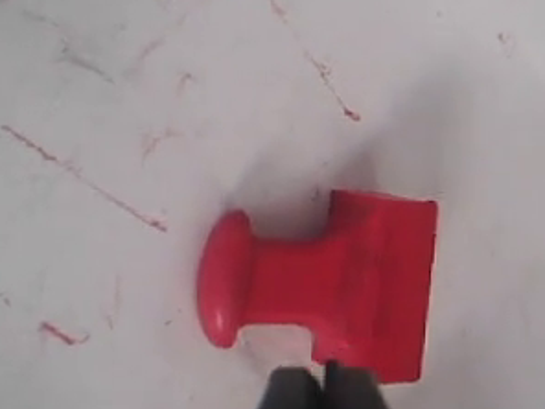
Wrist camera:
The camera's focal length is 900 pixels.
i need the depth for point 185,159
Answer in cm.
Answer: 18.7 centimeters.
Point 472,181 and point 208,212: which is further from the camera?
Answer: Point 472,181.
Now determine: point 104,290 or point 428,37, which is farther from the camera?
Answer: Point 428,37.
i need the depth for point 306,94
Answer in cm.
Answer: 20.5 centimeters.
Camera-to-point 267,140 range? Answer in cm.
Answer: 19.9 centimeters.
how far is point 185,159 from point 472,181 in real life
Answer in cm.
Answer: 9.4 centimeters.
